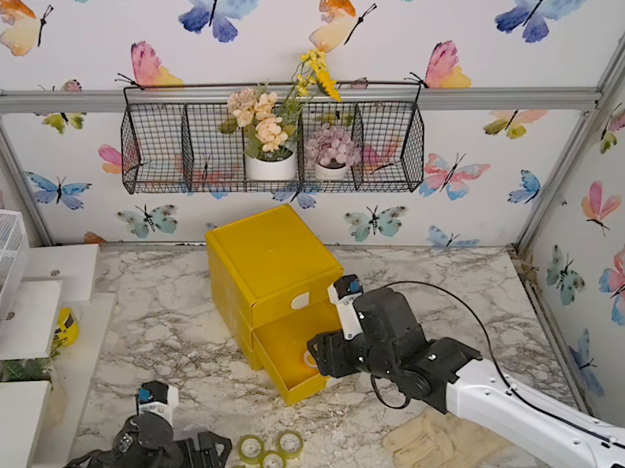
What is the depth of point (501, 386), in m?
0.54
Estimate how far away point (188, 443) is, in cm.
64.5
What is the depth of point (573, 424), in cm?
47.0
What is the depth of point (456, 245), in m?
1.26
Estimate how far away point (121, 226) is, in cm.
123.3
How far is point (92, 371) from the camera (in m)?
1.00
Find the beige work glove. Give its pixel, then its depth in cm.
(439, 451), 90.0 cm
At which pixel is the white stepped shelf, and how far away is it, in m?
(67, 327), 0.997 m
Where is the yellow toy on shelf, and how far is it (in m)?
(67, 324), 0.992 m
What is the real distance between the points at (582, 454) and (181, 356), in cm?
74.3
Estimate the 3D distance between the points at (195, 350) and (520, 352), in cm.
68.4
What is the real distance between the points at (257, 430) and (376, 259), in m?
0.53
